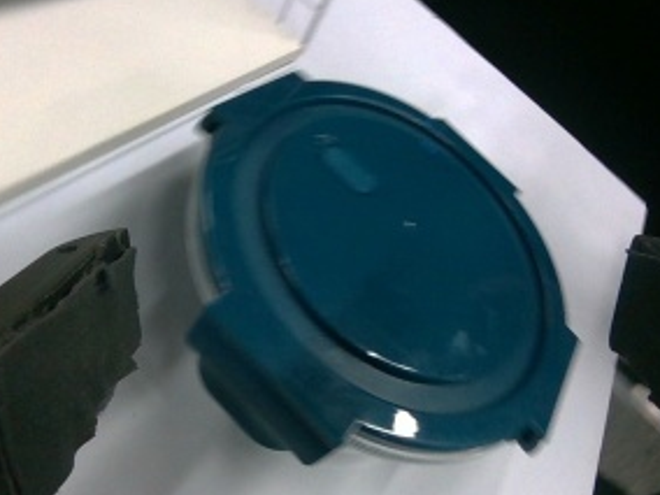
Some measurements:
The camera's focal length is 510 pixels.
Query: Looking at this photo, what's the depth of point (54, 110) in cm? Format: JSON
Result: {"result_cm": 20}
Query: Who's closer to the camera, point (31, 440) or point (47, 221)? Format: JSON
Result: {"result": "point (31, 440)"}
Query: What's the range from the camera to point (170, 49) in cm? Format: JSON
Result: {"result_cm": 25}
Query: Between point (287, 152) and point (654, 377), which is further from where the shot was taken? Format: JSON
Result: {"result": "point (287, 152)"}
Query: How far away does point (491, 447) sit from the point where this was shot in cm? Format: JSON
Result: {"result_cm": 15}
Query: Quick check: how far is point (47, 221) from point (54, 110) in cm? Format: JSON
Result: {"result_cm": 5}
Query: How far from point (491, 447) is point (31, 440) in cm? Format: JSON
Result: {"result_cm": 13}
